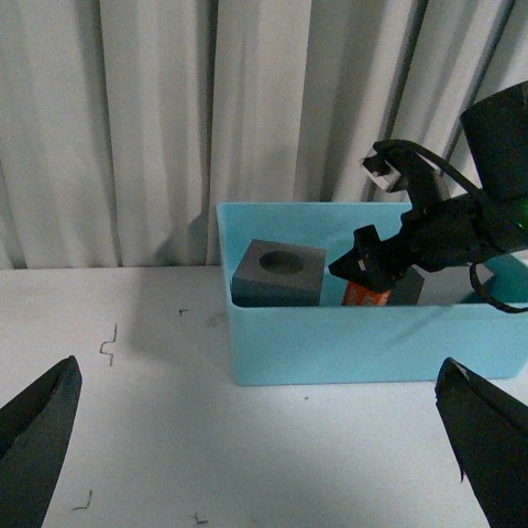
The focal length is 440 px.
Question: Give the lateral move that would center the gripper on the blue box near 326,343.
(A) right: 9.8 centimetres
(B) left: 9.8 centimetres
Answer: (A) right: 9.8 centimetres

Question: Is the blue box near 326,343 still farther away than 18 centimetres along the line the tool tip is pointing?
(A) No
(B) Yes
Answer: (B) Yes

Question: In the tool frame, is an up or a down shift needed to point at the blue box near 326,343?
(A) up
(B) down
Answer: (B) down

